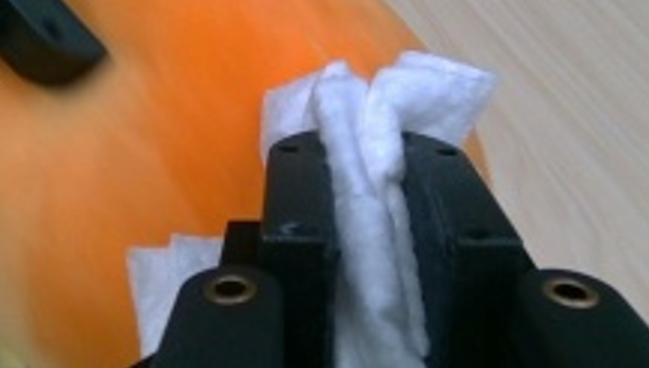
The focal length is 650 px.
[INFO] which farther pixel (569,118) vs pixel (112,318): Pixel (569,118)
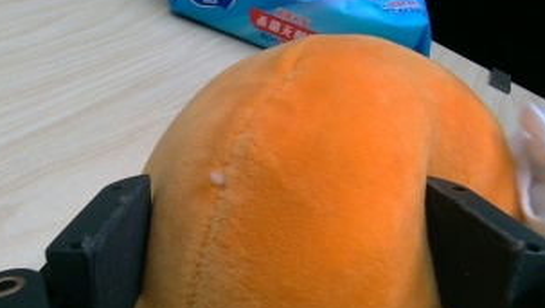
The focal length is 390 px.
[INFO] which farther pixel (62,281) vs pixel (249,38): Pixel (249,38)
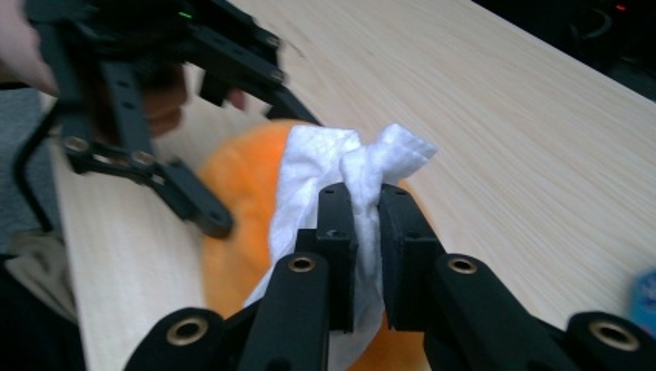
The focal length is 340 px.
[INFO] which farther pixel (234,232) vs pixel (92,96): Pixel (92,96)
